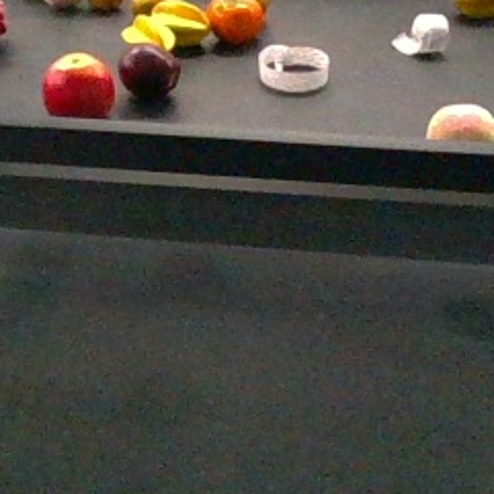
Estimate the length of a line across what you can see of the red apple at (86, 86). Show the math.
True span ≈ 9.0 cm
Edge pixels: (44, 86), (113, 86)
Span in pixels = 113 − 44 = 69 px
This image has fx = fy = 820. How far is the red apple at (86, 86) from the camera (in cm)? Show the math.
Depth = focal length × true span / span in pixels = 820 × 9.0 / 69 = 107.0 cm
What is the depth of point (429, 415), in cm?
63.6
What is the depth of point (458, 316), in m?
0.73
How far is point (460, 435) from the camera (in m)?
0.62
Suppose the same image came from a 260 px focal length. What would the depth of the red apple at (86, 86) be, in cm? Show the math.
Depth = focal length × true span / span in pixels = 260 × 9.0 / 69 = 33.9 cm
